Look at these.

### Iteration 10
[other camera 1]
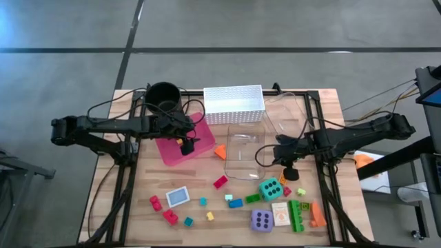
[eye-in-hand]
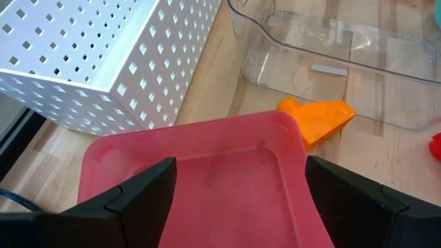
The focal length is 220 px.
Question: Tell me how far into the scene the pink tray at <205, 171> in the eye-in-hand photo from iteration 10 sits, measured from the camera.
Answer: 24.4 cm


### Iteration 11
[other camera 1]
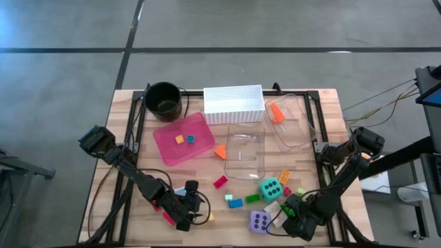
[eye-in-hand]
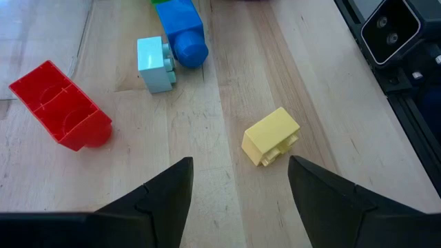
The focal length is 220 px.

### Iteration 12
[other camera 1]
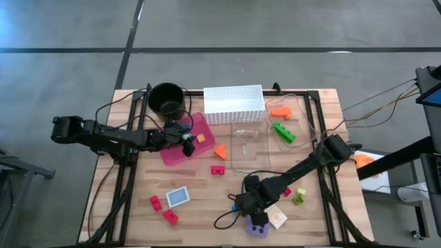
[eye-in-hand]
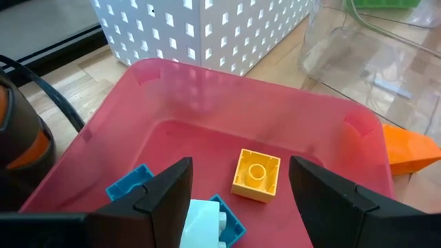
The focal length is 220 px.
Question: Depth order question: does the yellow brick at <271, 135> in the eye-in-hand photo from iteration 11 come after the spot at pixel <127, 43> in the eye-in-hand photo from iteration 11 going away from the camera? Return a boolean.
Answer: false

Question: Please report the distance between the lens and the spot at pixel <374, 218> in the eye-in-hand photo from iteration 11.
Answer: 5.4 cm

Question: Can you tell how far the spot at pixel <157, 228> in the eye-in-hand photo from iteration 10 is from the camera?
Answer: 8.3 cm

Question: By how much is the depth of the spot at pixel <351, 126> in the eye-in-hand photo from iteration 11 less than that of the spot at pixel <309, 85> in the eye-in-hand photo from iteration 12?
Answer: 8.7 cm

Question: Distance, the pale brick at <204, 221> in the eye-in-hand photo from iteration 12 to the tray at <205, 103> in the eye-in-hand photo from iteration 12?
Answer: 11.0 cm

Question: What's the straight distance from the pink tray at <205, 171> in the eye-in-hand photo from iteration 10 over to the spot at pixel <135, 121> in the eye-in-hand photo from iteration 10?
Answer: 9.5 cm

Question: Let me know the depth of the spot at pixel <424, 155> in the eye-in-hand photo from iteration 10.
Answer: 23.1 cm

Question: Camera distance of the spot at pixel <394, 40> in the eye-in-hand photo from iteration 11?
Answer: 17.3 cm

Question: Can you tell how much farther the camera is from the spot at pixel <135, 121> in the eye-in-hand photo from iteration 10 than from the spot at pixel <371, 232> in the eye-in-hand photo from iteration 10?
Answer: 12.6 cm

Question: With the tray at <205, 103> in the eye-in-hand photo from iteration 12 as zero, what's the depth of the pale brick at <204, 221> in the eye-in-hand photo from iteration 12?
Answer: -8.5 cm

